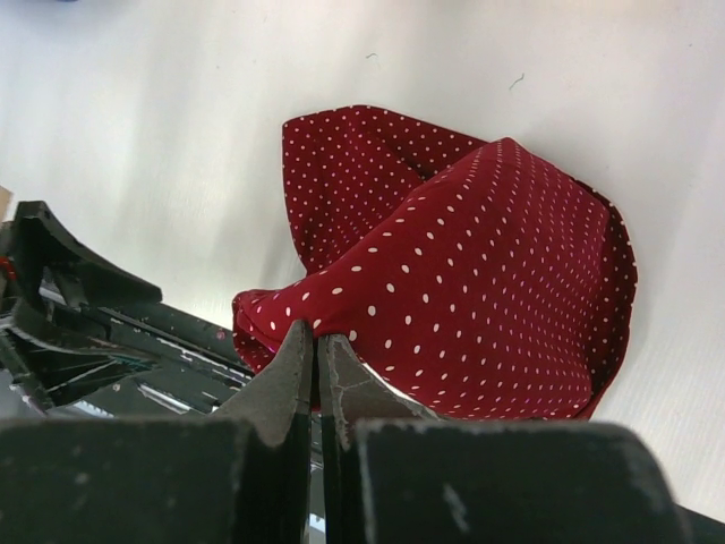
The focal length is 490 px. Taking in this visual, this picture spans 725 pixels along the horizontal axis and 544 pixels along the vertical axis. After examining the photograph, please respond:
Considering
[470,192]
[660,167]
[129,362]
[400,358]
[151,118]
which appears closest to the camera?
[400,358]

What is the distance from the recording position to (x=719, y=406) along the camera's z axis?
1.360ft

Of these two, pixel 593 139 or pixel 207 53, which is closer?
pixel 593 139

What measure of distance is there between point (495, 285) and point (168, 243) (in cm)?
41.8

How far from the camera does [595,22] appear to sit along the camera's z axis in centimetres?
42.1

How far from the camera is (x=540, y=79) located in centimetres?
43.4

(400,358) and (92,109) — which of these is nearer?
(400,358)

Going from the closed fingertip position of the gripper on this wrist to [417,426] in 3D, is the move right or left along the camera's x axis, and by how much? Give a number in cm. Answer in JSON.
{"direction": "right", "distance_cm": 1.8}

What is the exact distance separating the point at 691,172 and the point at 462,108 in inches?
7.43

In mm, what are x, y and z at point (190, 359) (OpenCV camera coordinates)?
(-195, 99, 539)

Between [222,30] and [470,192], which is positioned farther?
[222,30]

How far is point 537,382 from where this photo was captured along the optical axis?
0.289 meters

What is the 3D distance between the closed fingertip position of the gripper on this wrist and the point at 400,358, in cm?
4.1

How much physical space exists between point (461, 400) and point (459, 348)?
1.22 inches

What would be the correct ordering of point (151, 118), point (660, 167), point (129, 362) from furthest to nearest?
point (151, 118) > point (660, 167) > point (129, 362)

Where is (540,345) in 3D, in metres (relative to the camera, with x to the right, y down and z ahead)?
(0.100, 0.042, 0.287)

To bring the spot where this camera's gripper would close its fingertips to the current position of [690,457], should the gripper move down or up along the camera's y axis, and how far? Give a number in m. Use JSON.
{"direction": "down", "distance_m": 0.135}

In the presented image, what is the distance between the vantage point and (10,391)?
0.612 metres

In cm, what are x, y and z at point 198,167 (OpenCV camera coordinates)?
(-18.0, -11.5, 52.4)

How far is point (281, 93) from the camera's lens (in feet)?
1.624

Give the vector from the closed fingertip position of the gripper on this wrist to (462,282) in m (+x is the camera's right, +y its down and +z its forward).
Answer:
(0.056, -0.013, 0.061)

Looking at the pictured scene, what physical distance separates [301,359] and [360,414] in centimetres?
3.0

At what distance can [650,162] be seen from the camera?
417 mm

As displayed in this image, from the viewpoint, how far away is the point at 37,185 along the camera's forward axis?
0.584 meters

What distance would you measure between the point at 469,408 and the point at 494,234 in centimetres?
8.3

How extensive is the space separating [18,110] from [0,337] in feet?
1.459

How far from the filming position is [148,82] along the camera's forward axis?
534 millimetres
